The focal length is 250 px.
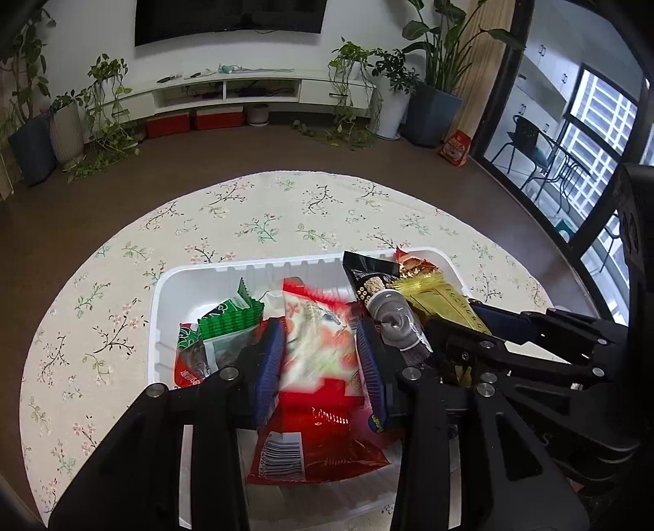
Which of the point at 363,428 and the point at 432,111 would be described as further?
the point at 432,111

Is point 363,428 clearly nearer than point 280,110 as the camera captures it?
Yes

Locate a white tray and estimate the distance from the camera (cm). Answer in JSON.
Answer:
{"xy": [171, 286], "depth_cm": 18.0}

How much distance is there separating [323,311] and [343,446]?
0.07m

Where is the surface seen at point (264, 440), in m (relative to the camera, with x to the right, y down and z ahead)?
(-0.027, 0.087, 0.099)

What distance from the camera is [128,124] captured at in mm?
1199

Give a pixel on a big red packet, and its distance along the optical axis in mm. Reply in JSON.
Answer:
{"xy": [319, 445], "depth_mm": 98}

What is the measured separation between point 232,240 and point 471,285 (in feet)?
0.90

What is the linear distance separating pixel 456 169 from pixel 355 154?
91.2cm

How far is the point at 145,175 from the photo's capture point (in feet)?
3.70

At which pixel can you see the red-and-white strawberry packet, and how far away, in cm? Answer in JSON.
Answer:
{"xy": [316, 334], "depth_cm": 11.7}

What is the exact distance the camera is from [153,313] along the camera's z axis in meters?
0.16

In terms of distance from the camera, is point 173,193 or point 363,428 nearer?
point 363,428

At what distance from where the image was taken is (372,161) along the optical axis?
149.6 centimetres

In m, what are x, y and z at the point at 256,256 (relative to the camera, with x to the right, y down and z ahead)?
(-0.061, -0.006, 0.238)

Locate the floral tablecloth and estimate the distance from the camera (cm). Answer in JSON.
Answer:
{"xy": [266, 213], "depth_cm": 28.4}

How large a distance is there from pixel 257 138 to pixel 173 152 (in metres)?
0.57

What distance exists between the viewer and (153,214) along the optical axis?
0.26 m

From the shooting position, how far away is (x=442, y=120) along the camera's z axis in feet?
5.51

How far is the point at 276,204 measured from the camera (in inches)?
11.65

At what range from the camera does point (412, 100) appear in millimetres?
1634

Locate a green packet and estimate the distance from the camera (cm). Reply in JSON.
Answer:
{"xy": [229, 314], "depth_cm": 12.5}
